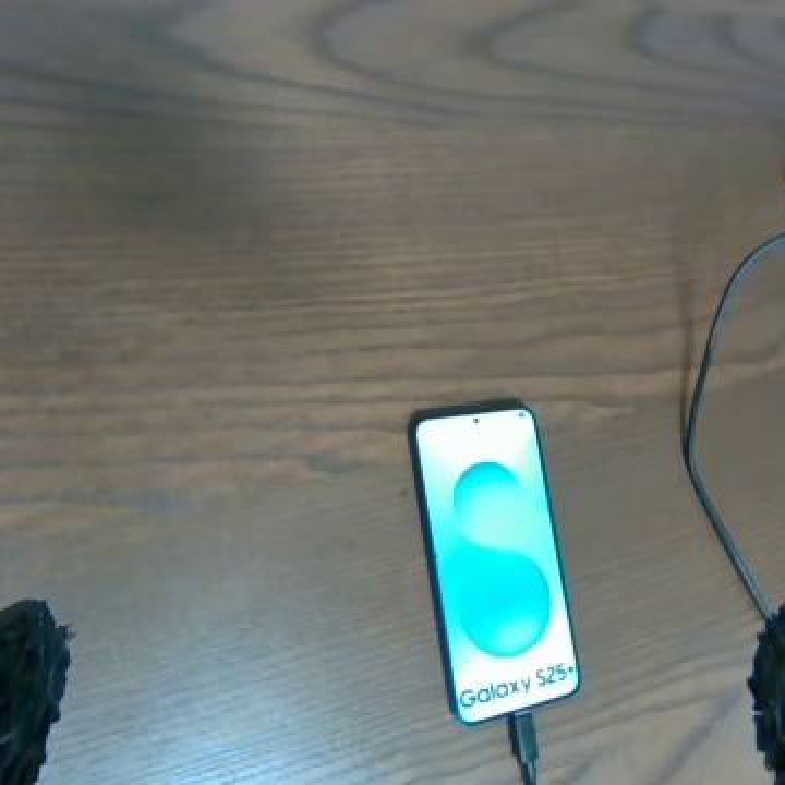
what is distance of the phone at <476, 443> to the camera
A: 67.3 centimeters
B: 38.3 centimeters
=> B
